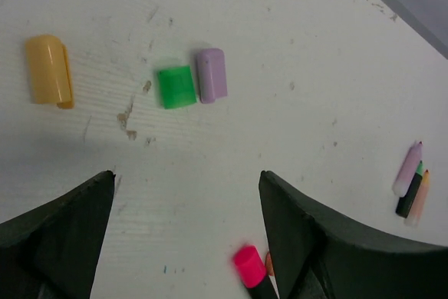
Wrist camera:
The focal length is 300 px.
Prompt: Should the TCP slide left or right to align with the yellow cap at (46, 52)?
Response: Left

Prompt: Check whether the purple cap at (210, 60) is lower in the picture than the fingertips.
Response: No

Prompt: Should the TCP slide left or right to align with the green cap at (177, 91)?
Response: Left

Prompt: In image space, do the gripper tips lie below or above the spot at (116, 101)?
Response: Below

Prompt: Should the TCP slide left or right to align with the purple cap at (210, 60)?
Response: Right

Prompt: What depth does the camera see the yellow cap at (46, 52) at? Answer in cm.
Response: Approximately 17.1cm

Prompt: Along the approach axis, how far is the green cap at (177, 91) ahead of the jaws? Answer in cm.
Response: Approximately 9.1cm

